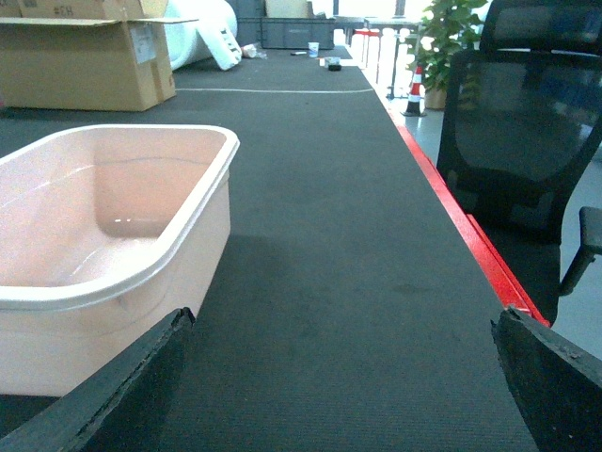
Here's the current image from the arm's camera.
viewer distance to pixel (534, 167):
120 cm
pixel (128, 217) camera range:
53 cm
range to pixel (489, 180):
130 cm
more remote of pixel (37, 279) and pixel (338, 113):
pixel (338, 113)
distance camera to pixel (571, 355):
8 cm
